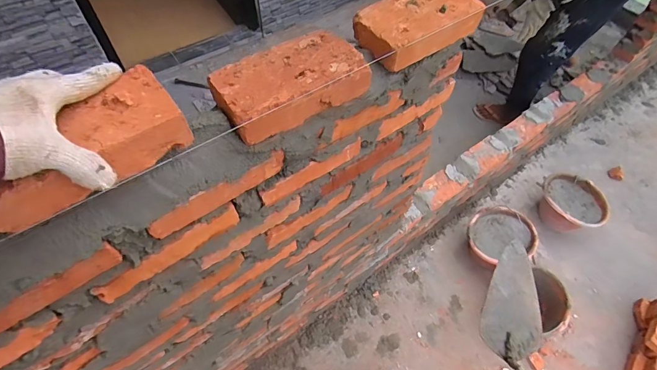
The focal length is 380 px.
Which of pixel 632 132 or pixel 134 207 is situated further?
pixel 632 132

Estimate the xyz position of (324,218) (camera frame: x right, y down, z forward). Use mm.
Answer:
(-5, 66, 754)

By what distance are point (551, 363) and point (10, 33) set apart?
229.1cm

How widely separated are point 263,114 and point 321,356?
42.17 inches

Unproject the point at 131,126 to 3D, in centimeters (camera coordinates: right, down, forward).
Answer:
(-19.0, -5.6, 37.6)

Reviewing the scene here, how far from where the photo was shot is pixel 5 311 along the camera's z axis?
16.43 inches

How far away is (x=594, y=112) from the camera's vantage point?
191.1 cm

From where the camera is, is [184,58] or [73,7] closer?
[73,7]

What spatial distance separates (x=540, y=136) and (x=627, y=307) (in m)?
0.727

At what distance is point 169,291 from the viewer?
58.8 centimetres

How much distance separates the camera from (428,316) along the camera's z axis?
137.1cm

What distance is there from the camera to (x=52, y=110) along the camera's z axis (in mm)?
350

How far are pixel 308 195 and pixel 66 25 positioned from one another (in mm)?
1498

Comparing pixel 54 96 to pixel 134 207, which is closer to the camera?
pixel 54 96

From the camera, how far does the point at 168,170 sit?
17.69 inches

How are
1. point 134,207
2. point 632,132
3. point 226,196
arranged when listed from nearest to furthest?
point 134,207 → point 226,196 → point 632,132

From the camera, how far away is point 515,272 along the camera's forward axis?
565mm

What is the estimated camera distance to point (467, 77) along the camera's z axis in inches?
79.46

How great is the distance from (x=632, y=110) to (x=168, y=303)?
94.17 inches

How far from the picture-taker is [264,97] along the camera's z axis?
1.503 ft

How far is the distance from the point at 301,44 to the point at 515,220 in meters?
1.174

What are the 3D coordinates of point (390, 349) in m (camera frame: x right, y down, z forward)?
(0.215, 0.562, 1.299)

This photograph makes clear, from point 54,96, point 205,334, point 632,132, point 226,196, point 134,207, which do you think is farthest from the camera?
point 632,132
